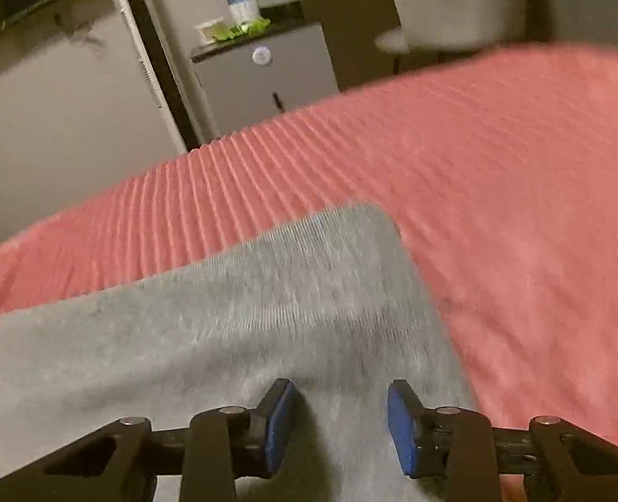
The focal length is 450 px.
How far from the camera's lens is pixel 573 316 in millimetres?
186

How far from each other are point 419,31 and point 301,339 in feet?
4.119

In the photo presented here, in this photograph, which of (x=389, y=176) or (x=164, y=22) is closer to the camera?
(x=389, y=176)

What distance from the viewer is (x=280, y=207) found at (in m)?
0.327

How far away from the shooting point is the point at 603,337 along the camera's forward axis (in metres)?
0.171

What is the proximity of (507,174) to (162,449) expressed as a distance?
0.290 metres

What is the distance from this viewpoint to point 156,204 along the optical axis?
39.8cm

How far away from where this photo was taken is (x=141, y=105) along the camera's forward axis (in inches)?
64.49

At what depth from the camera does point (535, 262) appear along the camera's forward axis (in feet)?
0.725

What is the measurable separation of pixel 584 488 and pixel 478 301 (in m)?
0.162

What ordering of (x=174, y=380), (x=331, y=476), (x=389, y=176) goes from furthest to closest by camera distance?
(x=389, y=176), (x=174, y=380), (x=331, y=476)

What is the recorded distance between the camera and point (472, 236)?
25.3 cm

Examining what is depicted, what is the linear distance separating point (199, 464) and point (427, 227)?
0.736 feet

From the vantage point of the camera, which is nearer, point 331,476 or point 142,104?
point 331,476

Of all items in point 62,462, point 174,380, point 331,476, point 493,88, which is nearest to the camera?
point 62,462

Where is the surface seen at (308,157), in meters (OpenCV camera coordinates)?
(-0.001, -0.082, 0.393)

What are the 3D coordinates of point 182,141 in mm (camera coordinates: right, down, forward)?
(-436, -380, 1488)

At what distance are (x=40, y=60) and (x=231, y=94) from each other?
3.026 ft

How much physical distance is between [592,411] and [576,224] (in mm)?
128

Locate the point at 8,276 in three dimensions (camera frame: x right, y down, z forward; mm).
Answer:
(-317, 18, 398)

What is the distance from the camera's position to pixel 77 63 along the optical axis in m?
1.517

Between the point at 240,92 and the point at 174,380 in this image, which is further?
the point at 240,92

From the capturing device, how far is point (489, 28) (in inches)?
43.13
